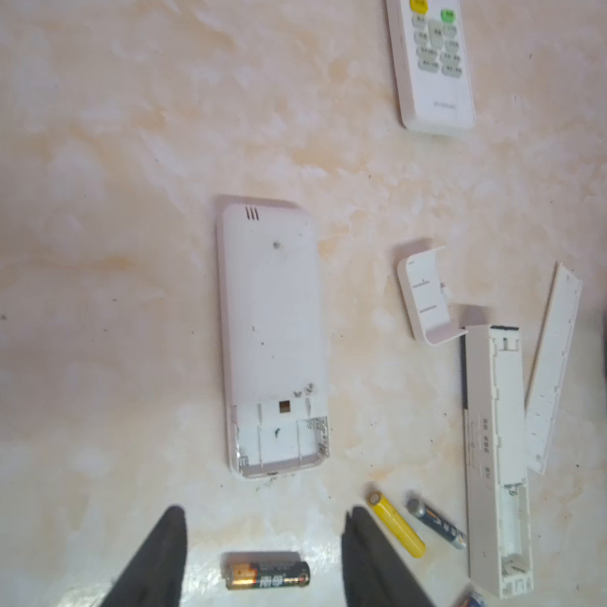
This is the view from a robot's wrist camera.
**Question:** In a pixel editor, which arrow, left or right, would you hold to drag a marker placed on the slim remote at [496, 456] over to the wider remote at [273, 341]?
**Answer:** left

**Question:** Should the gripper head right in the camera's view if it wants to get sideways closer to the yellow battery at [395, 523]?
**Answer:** yes

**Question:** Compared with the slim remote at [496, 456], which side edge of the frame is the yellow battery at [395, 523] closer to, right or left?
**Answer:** left

